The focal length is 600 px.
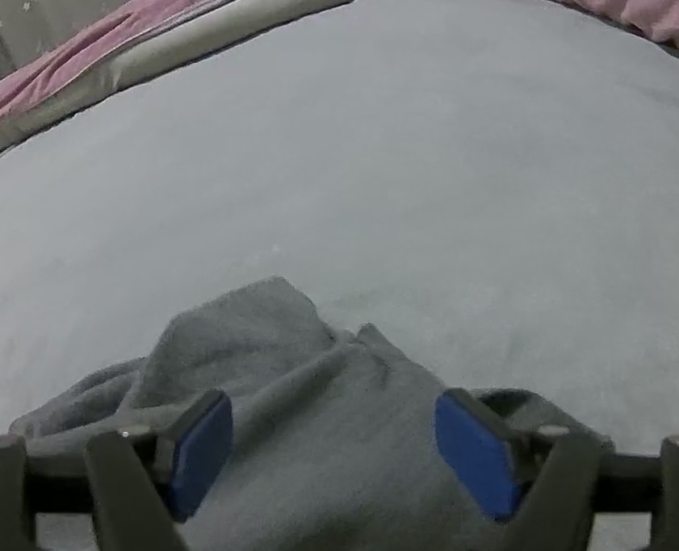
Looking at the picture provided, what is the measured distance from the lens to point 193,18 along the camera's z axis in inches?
37.85

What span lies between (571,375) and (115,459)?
232 millimetres

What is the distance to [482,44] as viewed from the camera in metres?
0.595

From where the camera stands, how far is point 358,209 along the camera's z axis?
439 millimetres

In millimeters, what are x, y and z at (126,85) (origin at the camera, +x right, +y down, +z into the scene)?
(-395, -351, 1022)

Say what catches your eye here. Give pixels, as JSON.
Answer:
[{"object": "grey garment", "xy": [305, 419]}]

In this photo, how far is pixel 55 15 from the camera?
85.22 inches

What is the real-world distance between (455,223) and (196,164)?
339 millimetres

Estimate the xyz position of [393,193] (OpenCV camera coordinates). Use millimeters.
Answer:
(40, -61, 439)

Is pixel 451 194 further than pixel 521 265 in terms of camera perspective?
Yes

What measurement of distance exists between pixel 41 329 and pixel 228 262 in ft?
0.630

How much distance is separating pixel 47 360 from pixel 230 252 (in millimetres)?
176

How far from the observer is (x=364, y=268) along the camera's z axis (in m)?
0.386

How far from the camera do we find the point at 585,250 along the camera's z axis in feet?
1.057

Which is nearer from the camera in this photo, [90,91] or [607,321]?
[607,321]

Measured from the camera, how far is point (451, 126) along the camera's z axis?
1.579 ft

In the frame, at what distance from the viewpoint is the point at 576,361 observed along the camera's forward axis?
271 mm

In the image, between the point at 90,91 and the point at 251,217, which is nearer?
the point at 251,217
